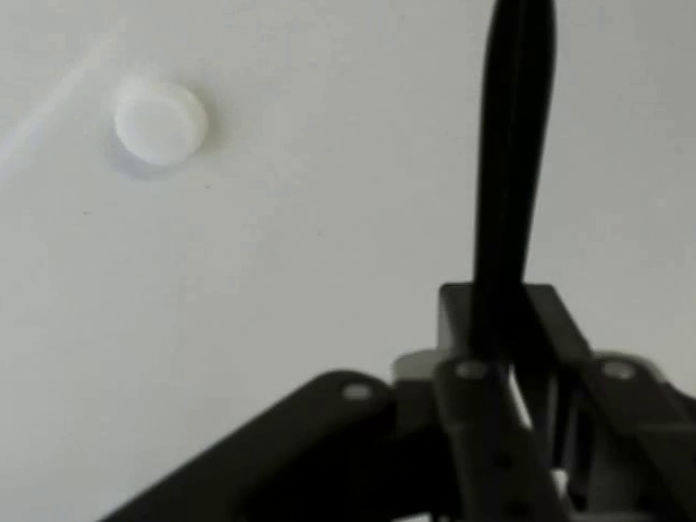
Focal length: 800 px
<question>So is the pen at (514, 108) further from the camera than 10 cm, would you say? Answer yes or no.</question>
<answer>yes</answer>
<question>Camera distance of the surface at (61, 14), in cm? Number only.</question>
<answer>24.7</answer>
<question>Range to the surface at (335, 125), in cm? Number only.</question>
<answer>25.5</answer>
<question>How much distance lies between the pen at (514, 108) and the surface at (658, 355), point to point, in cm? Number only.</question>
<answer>18.5</answer>
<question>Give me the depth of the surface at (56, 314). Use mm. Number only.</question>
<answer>321</answer>
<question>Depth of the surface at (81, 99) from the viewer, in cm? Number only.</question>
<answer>26.3</answer>
